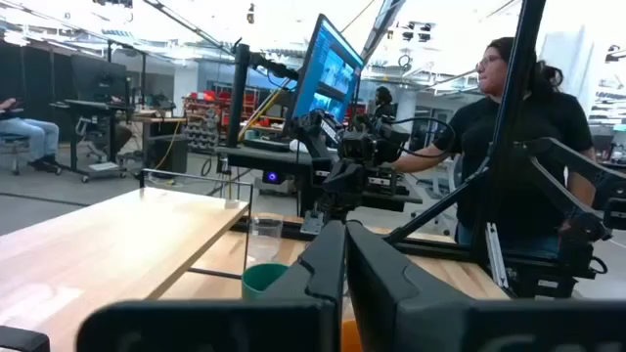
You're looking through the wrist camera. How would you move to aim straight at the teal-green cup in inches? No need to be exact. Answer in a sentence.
In its own frame, the gripper should go toward the teal-green cup by 3 inches to the left and 8 inches down.

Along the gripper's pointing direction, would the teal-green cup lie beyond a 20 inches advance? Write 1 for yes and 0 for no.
0

